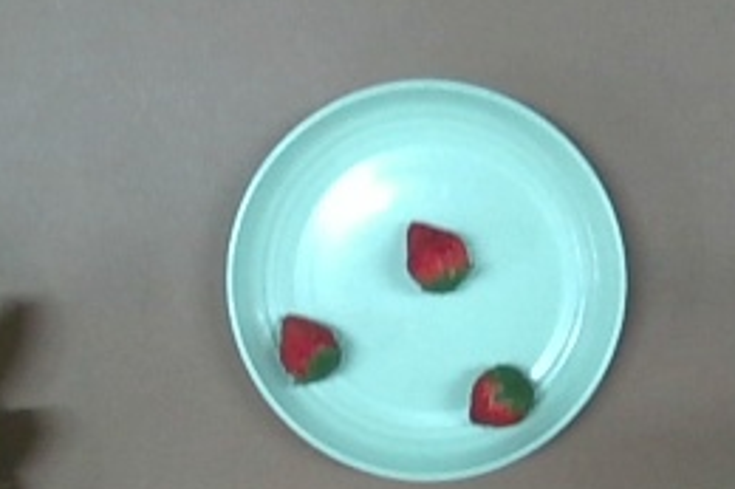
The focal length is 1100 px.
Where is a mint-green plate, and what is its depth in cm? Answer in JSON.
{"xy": [433, 151], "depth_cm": 55.3}
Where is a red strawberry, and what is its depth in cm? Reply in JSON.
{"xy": [439, 264], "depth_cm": 53.7}
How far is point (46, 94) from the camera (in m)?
0.558
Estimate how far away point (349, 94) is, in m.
0.556
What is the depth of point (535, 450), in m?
0.581
